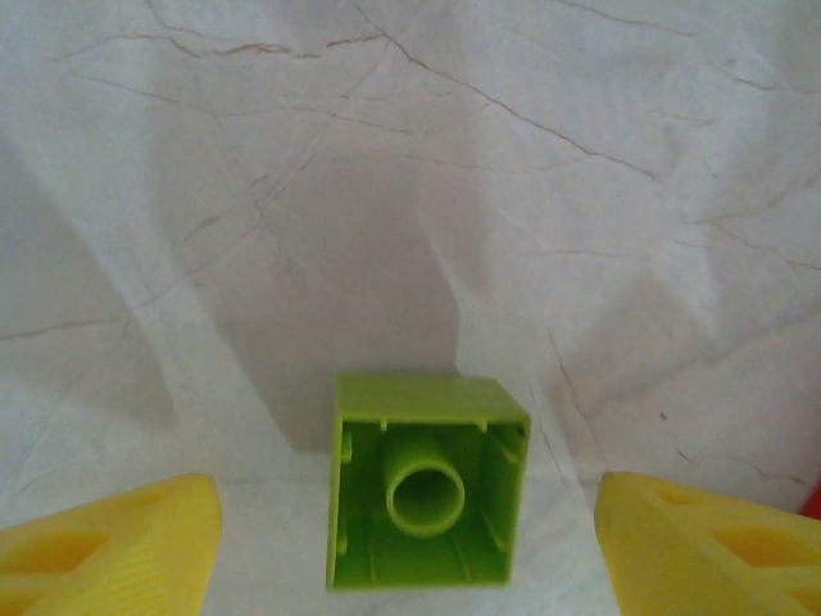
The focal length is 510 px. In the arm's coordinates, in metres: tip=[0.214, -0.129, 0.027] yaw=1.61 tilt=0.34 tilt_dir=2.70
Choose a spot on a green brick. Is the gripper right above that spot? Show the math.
Green brick: at (429, 448)
Spot straight below the gripper: (407, 500)
Gap right in the picture ≈ 0.003 m
Gap up in the picture ≈ 0.012 m
Picture right, in the arm's axes = (cos(yaw), sin(yaw)) = (cos(1.61), sin(1.61)) = (-0.039, 0.999)
Picture up, in the arm's axes = (-sin(yaw), cos(yaw)) = (-0.999, -0.039)
Move = gap right * picture right + gap up * picture up = 0.003 * (-0.039, 0.999) + 0.012 * (-0.999, -0.039) = (-0.012, 0.003) m
Target = tip + move = (0.214, -0.129) + (-0.012, 0.003) = (0.202, -0.126) m
Distance to move = sqrt((-0.012)^2 + 0.003^2) = 0.012 m
Lined up (within 0.02 m)? 0.012 < 0.02, so yes
